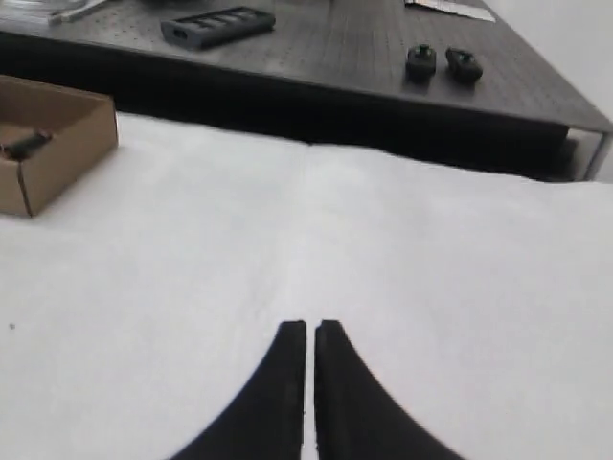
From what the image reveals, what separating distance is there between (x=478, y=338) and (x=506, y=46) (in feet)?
2.542

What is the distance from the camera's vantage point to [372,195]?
46.4 centimetres

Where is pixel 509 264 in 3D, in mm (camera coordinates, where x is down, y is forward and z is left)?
(46, 397, -166)

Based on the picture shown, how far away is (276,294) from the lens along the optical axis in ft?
1.086

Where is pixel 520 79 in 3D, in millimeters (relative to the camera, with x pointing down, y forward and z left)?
(-201, 725, -321)

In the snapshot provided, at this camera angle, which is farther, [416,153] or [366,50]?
[366,50]

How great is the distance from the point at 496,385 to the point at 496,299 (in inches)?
3.26

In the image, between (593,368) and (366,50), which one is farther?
(366,50)

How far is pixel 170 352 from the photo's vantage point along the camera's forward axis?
28.0cm

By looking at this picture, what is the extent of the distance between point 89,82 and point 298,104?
28.6 cm

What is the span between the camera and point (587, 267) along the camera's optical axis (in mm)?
406

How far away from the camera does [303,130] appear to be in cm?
63.9

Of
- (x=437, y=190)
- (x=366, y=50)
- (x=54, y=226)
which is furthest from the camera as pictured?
(x=366, y=50)

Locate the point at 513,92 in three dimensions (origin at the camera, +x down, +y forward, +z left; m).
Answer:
(-0.165, 0.663, -0.284)

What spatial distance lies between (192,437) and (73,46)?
56.0 cm

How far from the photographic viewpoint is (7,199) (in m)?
0.375

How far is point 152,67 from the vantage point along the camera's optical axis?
0.623 m

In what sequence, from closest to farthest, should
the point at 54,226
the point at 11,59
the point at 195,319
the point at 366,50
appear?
the point at 195,319 → the point at 54,226 → the point at 11,59 → the point at 366,50

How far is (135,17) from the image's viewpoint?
2.423 ft

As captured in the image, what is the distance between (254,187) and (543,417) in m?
0.294

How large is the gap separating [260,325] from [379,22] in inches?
32.35

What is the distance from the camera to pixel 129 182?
427 millimetres

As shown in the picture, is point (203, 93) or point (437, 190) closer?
point (437, 190)
